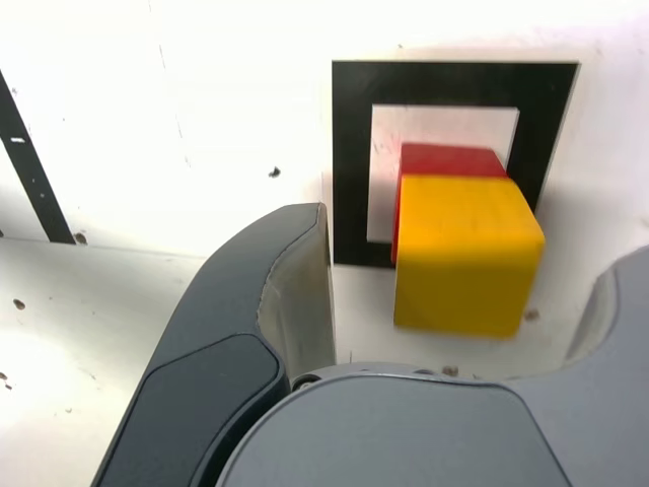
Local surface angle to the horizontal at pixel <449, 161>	89 degrees
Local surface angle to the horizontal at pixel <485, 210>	88 degrees
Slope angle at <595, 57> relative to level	0 degrees
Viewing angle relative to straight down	34 degrees
